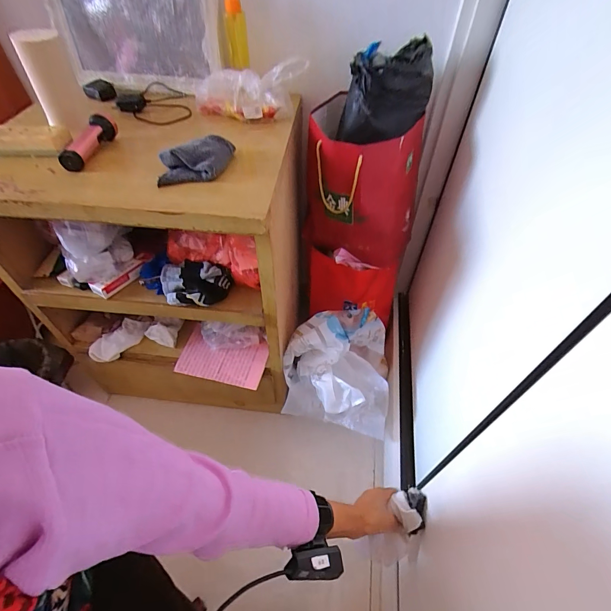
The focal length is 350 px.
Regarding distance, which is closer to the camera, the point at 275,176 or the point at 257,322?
the point at 275,176

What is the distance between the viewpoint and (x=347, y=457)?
92.6 centimetres

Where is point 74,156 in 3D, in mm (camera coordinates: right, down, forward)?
(-362, -229, 579)

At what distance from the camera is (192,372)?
31.90 inches

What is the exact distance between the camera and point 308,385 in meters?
0.86

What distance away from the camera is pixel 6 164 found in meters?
0.61

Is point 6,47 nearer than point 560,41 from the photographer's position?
No

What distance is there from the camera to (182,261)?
0.73m

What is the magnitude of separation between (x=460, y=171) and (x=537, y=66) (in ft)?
0.71

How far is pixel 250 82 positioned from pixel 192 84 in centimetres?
17.4

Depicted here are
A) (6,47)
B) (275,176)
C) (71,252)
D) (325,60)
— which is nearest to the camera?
(275,176)

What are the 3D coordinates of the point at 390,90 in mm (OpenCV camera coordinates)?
(153, -378, 665)

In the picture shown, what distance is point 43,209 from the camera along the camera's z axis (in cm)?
54.0

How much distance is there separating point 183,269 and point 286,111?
369 millimetres

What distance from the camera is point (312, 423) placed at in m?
0.97

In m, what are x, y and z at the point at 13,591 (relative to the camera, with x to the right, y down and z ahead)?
(-0.142, 0.139, 0.156)

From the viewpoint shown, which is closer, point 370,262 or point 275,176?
point 275,176

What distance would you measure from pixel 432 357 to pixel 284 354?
0.45m

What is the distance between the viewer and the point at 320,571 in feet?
1.26

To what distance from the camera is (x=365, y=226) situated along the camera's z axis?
77.5cm

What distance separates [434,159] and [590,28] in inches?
12.76

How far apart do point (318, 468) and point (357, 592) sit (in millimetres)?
303

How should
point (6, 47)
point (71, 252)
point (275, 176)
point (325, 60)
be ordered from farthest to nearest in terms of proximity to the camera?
1. point (6, 47)
2. point (325, 60)
3. point (71, 252)
4. point (275, 176)
